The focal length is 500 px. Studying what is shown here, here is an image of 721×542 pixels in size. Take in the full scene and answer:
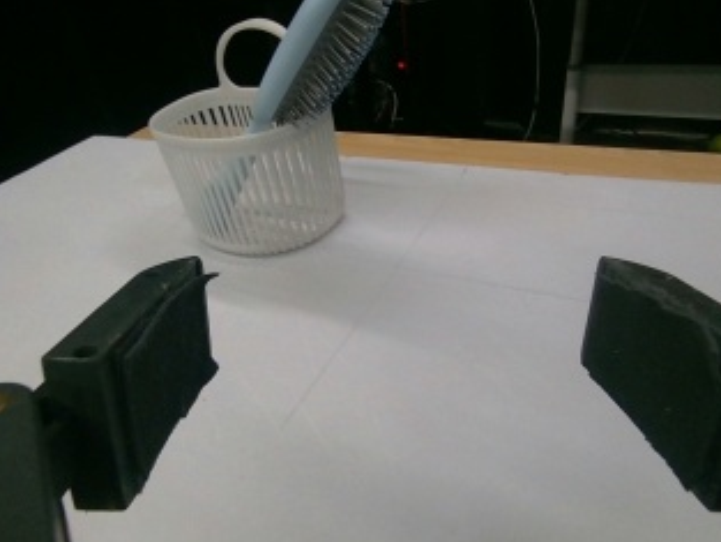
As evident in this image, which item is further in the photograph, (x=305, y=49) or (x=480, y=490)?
(x=305, y=49)

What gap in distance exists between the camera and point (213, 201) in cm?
33.8

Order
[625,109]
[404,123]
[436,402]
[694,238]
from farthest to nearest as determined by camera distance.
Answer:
[404,123], [625,109], [694,238], [436,402]

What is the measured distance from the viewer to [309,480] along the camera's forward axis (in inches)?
8.52

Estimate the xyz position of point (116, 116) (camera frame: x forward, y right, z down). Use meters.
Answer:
(1.411, -0.694, -0.439)

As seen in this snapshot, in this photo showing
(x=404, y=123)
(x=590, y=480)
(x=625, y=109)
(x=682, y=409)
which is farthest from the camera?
(x=404, y=123)

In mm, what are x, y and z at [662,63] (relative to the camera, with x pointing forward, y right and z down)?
(1405, 848, -583)

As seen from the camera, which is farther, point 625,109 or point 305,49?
point 625,109

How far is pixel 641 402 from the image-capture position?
3.36 inches

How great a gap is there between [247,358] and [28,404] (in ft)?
0.74

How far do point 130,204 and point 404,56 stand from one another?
5.162ft

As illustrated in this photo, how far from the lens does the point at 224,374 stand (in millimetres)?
275

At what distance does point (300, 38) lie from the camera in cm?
26.8

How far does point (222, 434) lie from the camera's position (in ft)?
0.80

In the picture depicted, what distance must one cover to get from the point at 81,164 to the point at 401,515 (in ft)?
1.82

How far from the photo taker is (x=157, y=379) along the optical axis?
0.250 feet

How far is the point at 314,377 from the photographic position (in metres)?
0.26

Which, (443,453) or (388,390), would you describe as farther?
(388,390)

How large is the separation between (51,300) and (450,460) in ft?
1.00

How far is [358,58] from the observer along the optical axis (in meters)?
0.28

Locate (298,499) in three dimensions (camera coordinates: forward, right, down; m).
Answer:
(0.210, -0.026, 0.096)

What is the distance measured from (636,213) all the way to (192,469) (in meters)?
0.32

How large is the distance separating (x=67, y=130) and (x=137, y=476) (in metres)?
1.47
